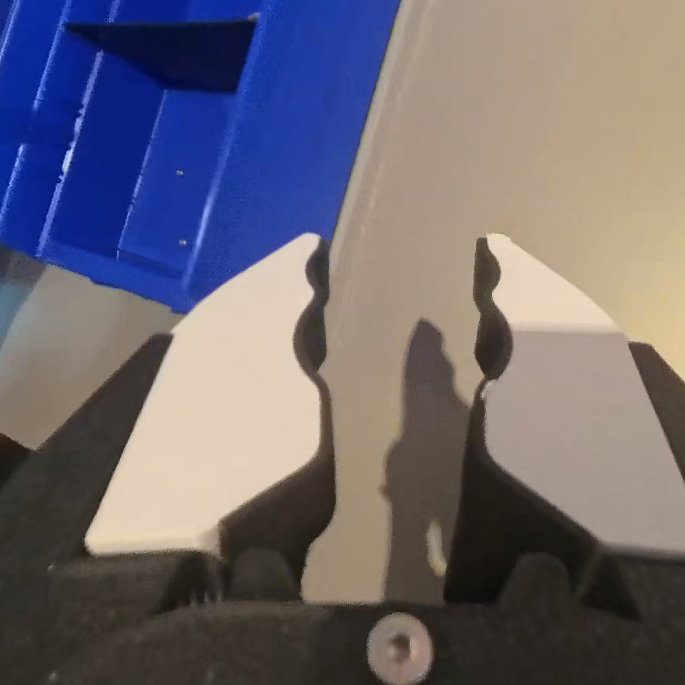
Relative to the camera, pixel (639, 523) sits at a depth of 0.06 m.
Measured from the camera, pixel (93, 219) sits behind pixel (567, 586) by 0.33 m.
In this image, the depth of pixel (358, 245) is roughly 0.30 m.
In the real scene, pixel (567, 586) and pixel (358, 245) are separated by 0.25 m, point to point.
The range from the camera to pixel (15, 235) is 0.36 m.
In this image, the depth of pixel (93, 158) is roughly 0.38 m.
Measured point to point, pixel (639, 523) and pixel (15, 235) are 0.39 m apart.
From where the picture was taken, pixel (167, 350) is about 0.09 m away.
